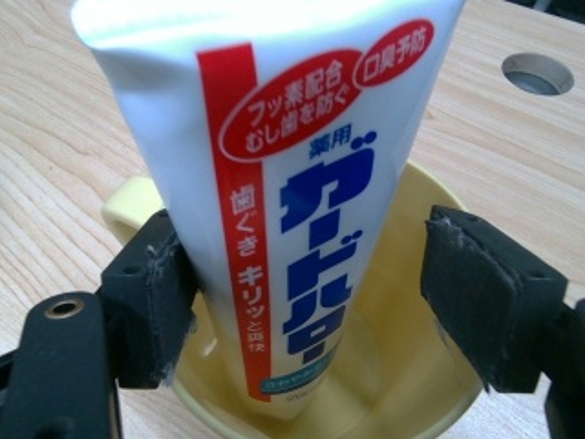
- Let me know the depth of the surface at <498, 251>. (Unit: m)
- Somewhere near 0.077 m.
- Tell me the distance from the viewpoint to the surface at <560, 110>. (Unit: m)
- Approximately 0.277 m.
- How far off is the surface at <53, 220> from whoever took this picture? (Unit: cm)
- Looks like 22.1 cm.
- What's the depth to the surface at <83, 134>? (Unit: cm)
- 25.8 cm.
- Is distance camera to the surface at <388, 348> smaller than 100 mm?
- no
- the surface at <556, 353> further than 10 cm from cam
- no
